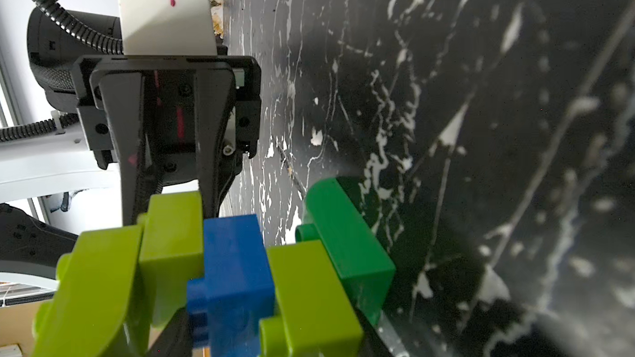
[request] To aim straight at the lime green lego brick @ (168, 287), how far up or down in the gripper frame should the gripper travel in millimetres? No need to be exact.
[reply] up: 23 mm
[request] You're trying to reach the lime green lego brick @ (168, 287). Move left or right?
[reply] left
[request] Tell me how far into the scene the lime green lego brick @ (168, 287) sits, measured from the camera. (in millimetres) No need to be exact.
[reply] 79 mm
